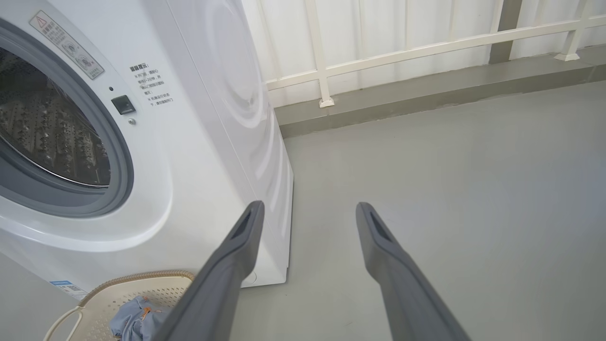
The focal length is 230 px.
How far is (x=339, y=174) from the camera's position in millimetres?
812

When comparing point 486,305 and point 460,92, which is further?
point 460,92

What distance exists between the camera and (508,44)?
3.385ft

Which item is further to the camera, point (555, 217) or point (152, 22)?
point (555, 217)

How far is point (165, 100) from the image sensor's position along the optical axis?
271 mm

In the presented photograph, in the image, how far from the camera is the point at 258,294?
53.0cm

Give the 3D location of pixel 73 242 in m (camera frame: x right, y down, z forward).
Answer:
(-0.450, 0.145, 0.448)

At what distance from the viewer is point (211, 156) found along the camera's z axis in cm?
31.5

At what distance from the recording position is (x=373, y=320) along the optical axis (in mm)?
435

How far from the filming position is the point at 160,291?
0.50m

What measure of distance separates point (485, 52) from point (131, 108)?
141.7 cm

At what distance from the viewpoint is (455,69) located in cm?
113.3

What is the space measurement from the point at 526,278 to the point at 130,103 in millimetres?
711

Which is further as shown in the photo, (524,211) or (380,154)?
(380,154)

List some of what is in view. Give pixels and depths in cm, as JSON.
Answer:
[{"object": "white railing", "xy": [427, 49], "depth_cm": 98.5}]

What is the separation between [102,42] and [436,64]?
50.93 inches

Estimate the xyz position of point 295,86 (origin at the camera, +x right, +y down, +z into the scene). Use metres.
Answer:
(-0.030, -0.401, 1.158)

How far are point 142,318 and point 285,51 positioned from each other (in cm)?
103.6
